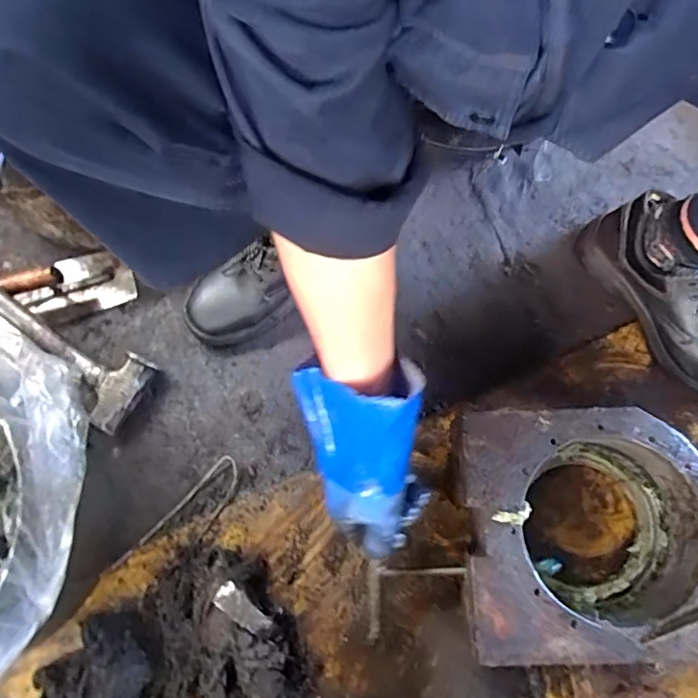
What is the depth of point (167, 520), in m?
0.606
